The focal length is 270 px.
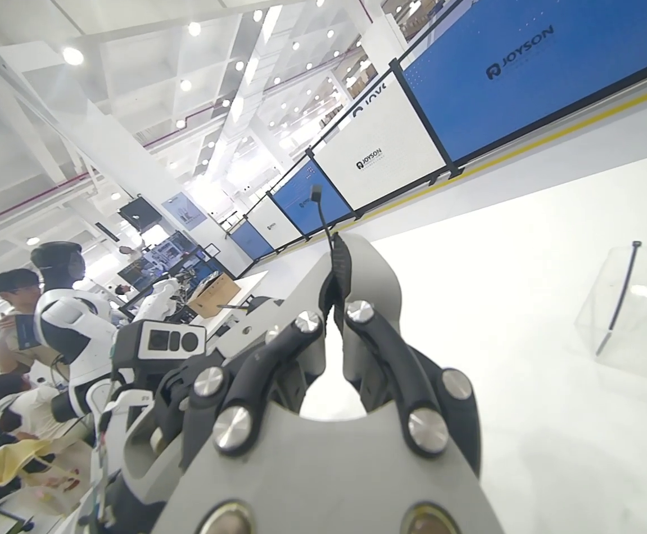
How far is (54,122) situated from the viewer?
3.965 meters

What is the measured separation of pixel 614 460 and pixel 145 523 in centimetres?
28.4

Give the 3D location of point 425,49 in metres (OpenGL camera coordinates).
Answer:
(0.784, 1.655, -1.802)

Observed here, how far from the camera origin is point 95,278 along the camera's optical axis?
493.8 cm

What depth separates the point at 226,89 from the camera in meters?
5.256

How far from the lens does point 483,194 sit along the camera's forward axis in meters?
1.688

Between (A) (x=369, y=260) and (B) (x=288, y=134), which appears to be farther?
(B) (x=288, y=134)

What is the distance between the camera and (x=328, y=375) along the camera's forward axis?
1.341ft

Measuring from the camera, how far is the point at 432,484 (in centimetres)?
5.2

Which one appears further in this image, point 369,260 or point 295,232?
point 295,232

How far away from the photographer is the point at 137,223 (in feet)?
16.337

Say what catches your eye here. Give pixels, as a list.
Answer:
- black zip tie (625,289)

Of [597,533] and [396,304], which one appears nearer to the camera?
[396,304]

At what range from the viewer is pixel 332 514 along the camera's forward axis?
0.050 meters

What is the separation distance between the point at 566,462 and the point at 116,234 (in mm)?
6583

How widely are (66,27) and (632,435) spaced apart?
19.839 feet

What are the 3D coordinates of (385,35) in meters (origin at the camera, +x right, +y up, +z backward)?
(1.152, 4.187, -4.308)

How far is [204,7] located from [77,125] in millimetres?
2778
